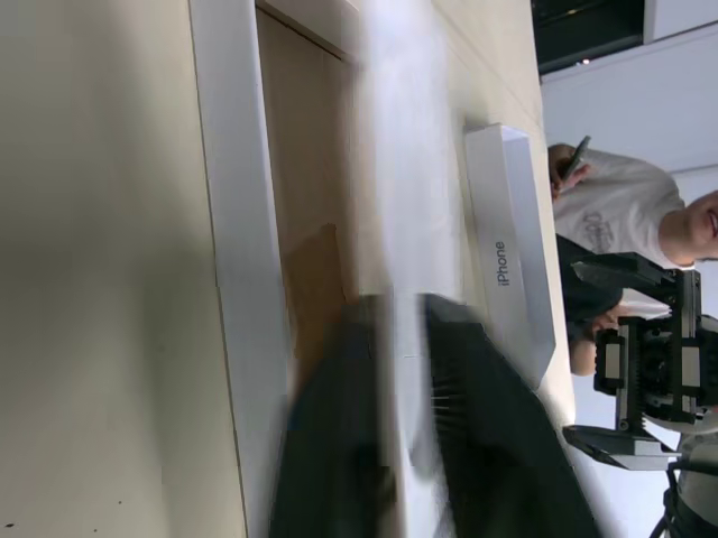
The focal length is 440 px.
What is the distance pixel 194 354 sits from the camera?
0.362ft

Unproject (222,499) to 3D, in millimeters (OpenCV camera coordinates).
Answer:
(-36, 60, 114)

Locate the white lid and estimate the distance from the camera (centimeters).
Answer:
(509, 258), 31.5 centimeters

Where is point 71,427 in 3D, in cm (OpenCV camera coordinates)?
(-5.7, 3.1, 8.7)

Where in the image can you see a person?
(616, 223)

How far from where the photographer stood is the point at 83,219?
9.1 cm

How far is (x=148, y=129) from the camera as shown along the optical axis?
0.346 ft

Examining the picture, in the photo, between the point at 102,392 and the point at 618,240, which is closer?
the point at 102,392

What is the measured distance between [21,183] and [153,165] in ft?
0.093

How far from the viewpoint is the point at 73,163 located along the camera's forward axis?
9.1cm

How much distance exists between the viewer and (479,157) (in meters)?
0.310

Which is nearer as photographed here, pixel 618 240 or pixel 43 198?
pixel 43 198

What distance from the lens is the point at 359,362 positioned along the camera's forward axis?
0.072 metres

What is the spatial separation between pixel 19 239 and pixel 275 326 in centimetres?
5.6

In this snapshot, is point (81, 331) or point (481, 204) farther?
point (481, 204)

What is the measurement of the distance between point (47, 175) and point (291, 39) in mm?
92

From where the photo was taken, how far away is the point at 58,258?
0.087 m

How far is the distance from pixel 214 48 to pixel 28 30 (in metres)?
0.041

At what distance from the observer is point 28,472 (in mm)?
80
